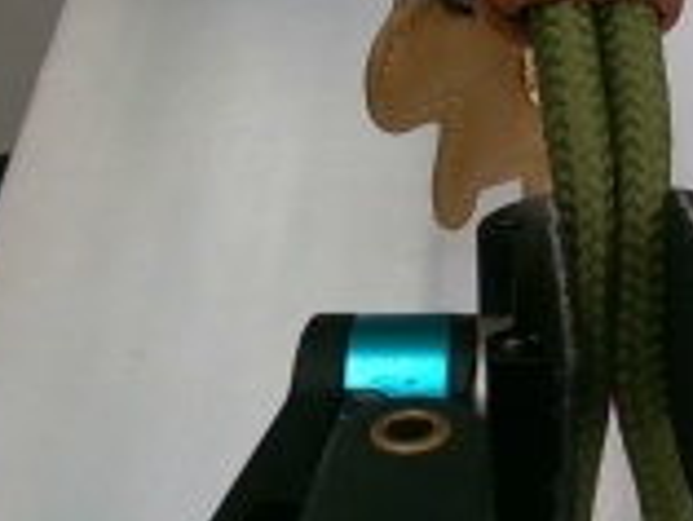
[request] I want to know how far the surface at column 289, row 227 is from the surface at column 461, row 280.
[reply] About 51 millimetres.
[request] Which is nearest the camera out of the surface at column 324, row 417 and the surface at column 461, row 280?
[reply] The surface at column 324, row 417.
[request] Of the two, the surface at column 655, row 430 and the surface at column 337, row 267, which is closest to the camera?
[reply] The surface at column 655, row 430.
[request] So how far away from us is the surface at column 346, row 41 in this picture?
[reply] About 314 millimetres.
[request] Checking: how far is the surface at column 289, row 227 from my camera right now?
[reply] About 273 millimetres.
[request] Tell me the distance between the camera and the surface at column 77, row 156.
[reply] About 292 millimetres.
